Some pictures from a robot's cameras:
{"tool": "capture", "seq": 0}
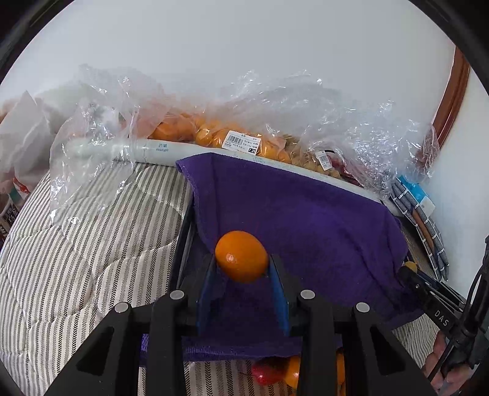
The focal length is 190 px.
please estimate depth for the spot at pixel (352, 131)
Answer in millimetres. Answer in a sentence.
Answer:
The camera is 313 mm from the spot at pixel (352, 131).
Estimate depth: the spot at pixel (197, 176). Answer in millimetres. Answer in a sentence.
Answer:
The camera is 185 mm from the spot at pixel (197, 176).
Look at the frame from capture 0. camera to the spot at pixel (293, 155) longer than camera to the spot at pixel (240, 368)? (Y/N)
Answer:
Y
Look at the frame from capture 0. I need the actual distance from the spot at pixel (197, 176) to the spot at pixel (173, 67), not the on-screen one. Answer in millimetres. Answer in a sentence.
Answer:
The distance is about 253 mm.
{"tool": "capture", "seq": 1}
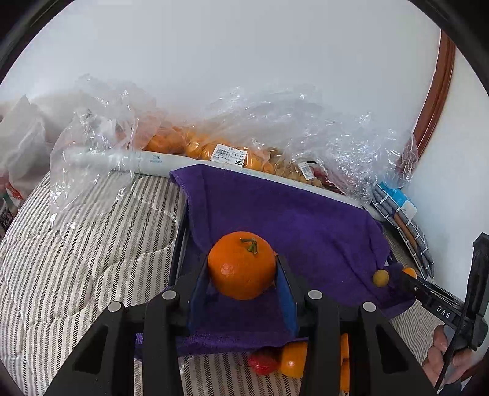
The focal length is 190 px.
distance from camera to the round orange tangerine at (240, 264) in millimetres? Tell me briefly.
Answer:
Around 100 mm.
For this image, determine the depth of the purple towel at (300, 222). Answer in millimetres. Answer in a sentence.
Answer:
I'd estimate 266 mm.
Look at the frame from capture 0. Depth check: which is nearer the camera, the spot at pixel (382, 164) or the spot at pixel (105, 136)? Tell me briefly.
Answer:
The spot at pixel (105, 136).
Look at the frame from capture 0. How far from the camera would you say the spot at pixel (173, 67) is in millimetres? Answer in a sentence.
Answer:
The camera is 254 mm from the spot at pixel (173, 67).
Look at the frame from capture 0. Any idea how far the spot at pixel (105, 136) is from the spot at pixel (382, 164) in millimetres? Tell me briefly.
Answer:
457 mm or so.
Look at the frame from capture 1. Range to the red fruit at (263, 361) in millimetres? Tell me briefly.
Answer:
Roughly 104 mm from the viewpoint.
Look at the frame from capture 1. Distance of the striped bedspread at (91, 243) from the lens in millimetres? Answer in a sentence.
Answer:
It's 146 mm away.
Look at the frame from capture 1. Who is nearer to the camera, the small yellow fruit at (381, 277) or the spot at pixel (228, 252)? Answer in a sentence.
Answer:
The closer one is the spot at pixel (228, 252).
